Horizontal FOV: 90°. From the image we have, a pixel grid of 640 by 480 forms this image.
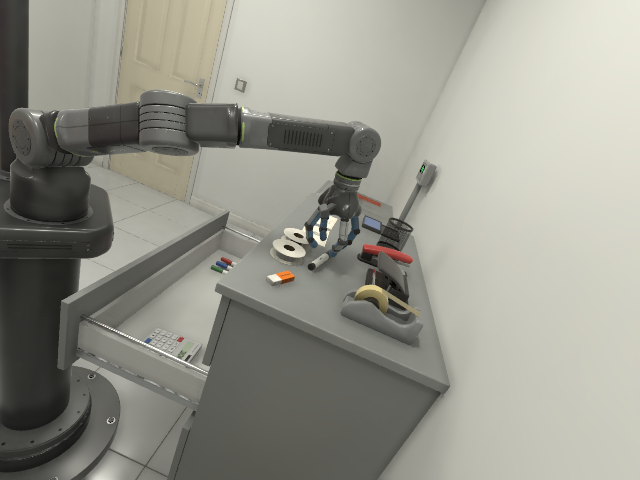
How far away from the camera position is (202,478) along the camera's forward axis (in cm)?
80.1

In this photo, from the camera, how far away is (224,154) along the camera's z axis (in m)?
2.774

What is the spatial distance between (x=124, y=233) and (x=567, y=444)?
99.26 inches

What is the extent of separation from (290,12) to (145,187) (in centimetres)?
193.4

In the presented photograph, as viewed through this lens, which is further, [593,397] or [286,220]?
[286,220]

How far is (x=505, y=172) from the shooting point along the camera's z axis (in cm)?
71.1

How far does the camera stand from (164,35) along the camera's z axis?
8.340 feet

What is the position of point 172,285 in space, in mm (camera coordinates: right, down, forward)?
(-507, 156, 1111)

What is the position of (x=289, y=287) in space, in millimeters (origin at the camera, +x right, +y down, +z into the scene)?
(-61, 95, 648)

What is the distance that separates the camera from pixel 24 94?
754 mm

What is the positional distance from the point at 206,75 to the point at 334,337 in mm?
2669

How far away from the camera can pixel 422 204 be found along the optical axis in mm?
1388

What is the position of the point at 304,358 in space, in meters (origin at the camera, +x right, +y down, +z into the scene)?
(-0.029, 0.225, 0.614)

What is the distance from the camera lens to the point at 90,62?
2718 mm

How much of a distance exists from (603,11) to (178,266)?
4.049 feet

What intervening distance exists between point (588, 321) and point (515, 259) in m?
0.195

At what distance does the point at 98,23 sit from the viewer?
2601 millimetres

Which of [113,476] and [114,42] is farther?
[114,42]

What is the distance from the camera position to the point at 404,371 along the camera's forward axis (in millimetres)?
567

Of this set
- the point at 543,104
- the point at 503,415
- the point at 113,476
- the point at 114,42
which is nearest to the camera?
the point at 503,415

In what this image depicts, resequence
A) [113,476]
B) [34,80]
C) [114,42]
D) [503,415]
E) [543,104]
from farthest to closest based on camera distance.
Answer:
[114,42], [34,80], [113,476], [543,104], [503,415]

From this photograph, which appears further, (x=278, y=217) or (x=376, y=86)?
(x=278, y=217)

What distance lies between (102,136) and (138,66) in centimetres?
264.5
